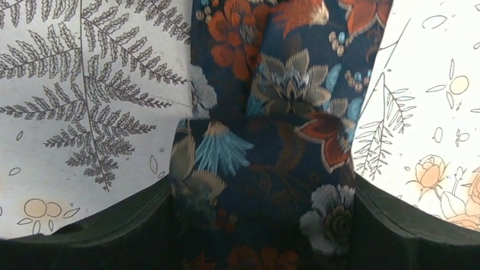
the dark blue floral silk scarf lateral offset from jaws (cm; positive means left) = -0.7
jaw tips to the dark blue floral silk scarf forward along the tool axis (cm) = 1.2
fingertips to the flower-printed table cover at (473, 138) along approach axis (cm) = 1.7
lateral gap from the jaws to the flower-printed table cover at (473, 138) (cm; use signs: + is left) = -10.4
